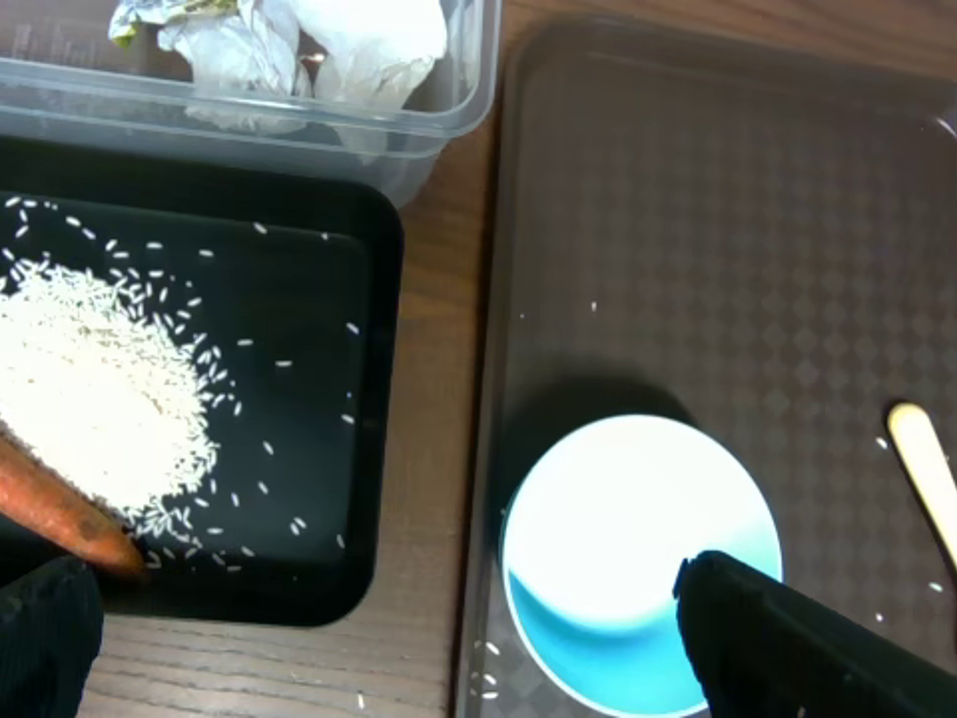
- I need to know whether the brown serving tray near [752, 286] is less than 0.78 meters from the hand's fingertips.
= yep
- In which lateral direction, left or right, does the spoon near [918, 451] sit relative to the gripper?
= right
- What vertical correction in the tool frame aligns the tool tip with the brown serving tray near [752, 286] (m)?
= 0.043 down
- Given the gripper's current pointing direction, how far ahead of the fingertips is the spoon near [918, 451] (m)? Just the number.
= 0.205
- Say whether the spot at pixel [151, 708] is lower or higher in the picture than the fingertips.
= lower
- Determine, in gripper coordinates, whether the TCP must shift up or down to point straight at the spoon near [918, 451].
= down
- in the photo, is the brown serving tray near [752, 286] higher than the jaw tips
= yep
